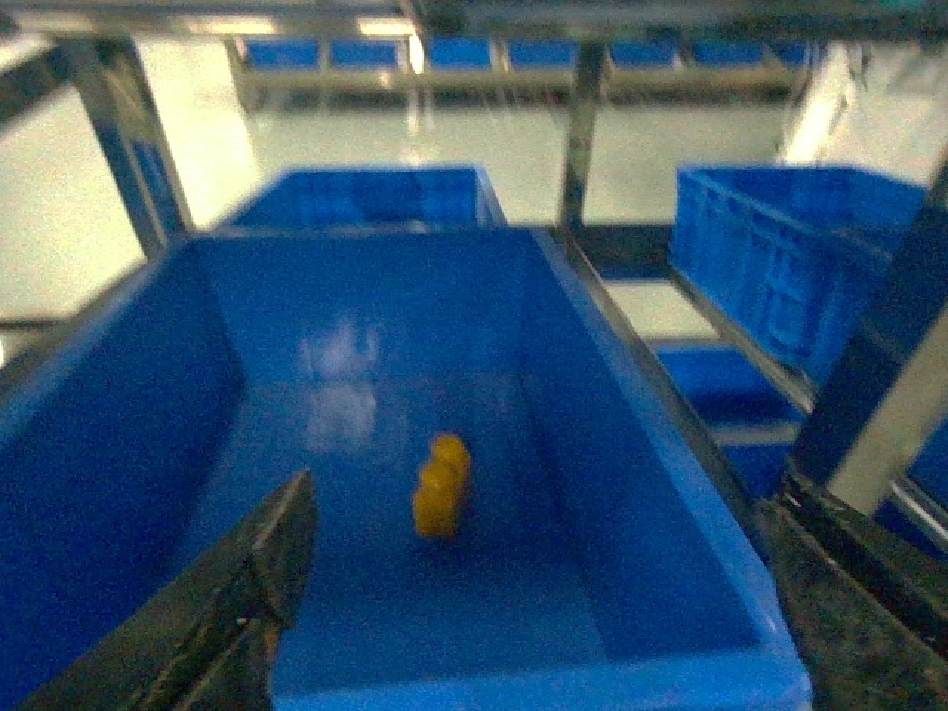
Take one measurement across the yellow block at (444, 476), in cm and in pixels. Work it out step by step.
Actual size ~ 7.9 cm
Opposite edges: (430, 537), (455, 436)
Size in pixels = sqrt((455 - 430)**2 + (537 - 436)**2) = 104 px
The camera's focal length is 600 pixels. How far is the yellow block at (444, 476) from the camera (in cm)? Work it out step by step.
Distance = focal length * actual size / size in pixels = 600 * 7.9 / 104 = 45.6 cm
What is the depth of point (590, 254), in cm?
105.1
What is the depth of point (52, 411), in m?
0.338
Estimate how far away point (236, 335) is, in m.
0.613
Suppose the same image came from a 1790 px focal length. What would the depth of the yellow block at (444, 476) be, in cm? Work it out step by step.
Distance = focal length * actual size / size in pixels = 1790 * 7.9 / 104 = 136.0 cm
